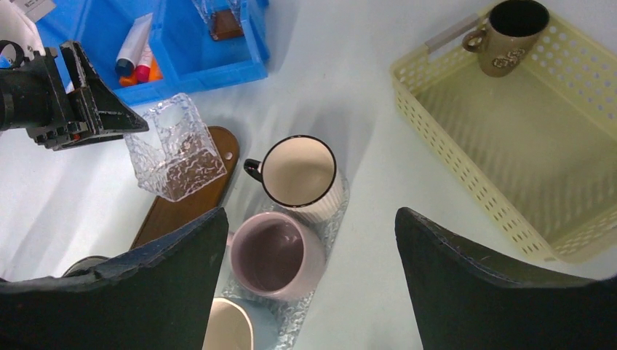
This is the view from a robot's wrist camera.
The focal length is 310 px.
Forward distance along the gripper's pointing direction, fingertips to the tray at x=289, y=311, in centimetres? around 3.7cm
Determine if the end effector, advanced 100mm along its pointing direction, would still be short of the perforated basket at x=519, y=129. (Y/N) Y
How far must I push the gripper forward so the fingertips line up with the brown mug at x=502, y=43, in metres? around 0.293m
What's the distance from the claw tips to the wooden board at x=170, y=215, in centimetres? around 37.0cm
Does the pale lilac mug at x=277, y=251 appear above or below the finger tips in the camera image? below
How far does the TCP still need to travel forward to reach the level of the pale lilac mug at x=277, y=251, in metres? around 0.104m
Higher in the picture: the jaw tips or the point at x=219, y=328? the jaw tips
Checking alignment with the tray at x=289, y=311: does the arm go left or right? left
